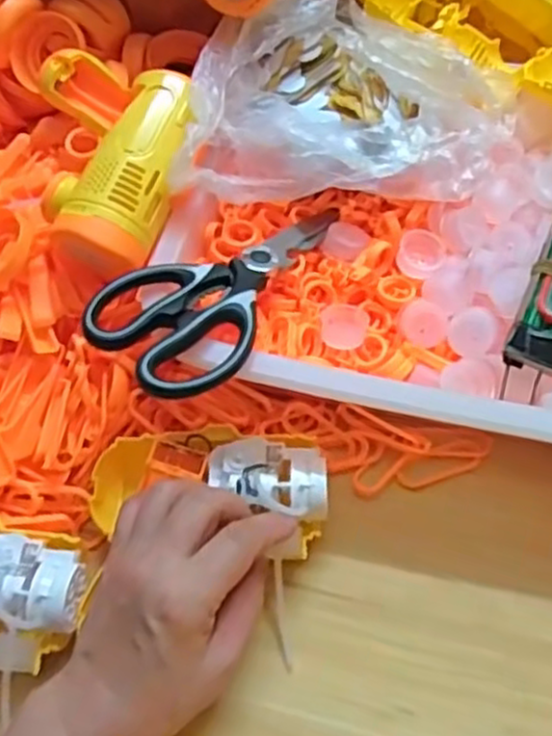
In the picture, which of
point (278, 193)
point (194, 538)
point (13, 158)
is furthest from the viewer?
point (13, 158)

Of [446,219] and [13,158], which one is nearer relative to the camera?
[446,219]

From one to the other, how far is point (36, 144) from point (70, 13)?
9.9 centimetres

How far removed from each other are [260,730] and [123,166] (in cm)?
31.8

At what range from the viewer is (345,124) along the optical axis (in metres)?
0.449

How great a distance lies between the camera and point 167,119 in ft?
1.426

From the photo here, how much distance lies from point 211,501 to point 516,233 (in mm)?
250

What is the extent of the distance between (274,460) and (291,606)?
3.12 inches

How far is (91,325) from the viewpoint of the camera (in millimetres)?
381

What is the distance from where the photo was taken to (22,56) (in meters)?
0.513

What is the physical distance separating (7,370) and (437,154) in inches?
11.59

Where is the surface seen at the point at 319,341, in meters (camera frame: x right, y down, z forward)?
(0.027, -0.017, 0.446)

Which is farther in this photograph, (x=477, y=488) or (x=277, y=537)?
(x=477, y=488)

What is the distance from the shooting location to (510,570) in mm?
425

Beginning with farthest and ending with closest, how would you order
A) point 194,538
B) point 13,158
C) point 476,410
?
point 13,158, point 476,410, point 194,538

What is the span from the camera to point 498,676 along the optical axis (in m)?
0.395

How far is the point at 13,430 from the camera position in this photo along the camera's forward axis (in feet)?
1.438

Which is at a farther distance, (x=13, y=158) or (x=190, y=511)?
(x=13, y=158)

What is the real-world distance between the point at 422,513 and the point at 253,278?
0.173 metres

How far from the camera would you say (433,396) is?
41.2 cm

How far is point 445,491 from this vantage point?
44.8 centimetres

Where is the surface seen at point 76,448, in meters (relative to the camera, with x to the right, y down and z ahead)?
(-0.119, 0.047, 0.444)

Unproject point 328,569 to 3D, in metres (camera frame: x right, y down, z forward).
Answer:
(0.031, 0.115, 0.435)
